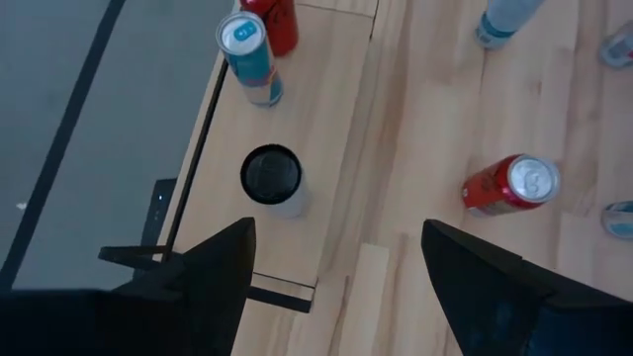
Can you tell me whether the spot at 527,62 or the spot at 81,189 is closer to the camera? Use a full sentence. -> From the camera's viewpoint, the closer of the spot at 527,62 and the spot at 81,189 is the spot at 527,62.
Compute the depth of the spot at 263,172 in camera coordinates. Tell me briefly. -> The spot at 263,172 is at a depth of 28.0 cm.
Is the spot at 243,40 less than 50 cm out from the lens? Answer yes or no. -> yes
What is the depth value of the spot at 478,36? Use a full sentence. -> Relative to the camera, the spot at 478,36 sits at a depth of 51.1 cm.
